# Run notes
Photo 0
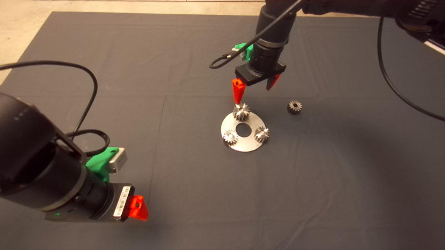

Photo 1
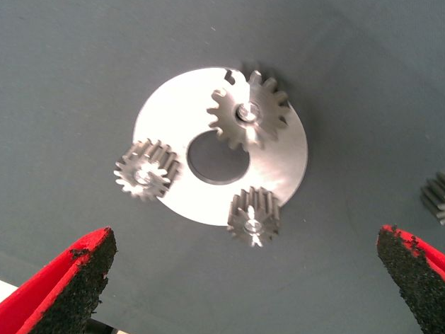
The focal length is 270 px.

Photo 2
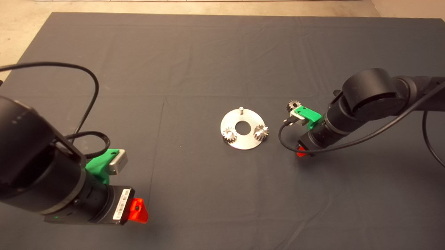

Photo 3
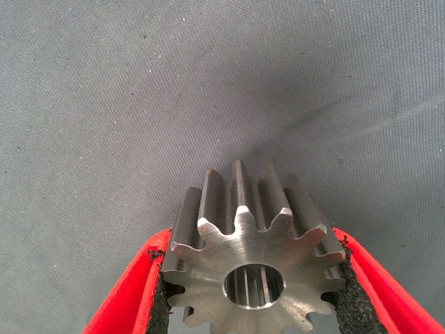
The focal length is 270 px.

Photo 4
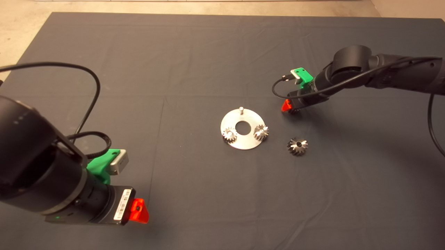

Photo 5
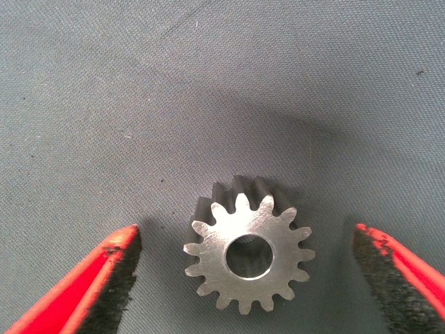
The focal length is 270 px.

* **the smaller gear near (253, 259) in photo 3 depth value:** 6.9 centimetres.
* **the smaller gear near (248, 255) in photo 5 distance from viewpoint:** 9.3 centimetres.
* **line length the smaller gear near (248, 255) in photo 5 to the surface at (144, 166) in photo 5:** 5.1 centimetres.
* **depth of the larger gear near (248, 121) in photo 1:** 16.5 centimetres.
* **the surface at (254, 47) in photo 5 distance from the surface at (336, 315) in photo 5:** 11.5 centimetres.
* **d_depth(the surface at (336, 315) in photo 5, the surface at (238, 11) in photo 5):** 2.2 centimetres.
